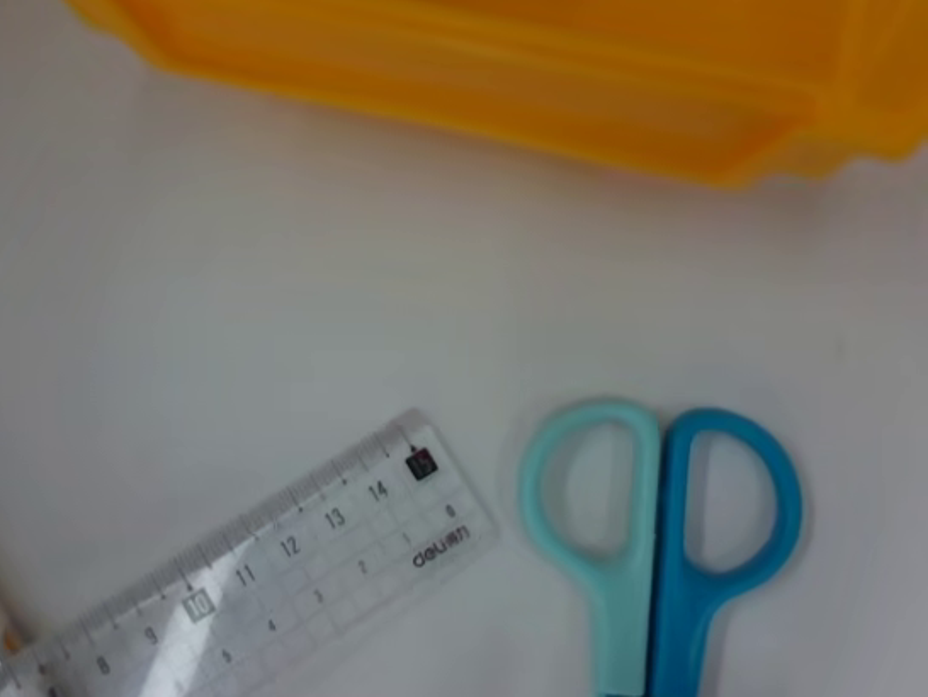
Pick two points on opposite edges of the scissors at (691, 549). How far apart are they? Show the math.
Actual size ≈ 4.8 cm
Edge pixels: (539, 549), (794, 549)
Size in the image = 794 - 539 = 255 px
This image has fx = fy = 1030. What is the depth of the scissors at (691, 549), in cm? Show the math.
Depth = focal length * actual size / size in the image = 1030 * 4.8 / 255 = 19.4 cm
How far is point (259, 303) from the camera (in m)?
0.21
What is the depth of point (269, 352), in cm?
21.0
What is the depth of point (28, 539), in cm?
20.6
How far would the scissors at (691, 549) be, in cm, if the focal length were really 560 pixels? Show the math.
Depth = focal length * actual size / size in the image = 560 * 4.8 / 255 = 10.5 cm
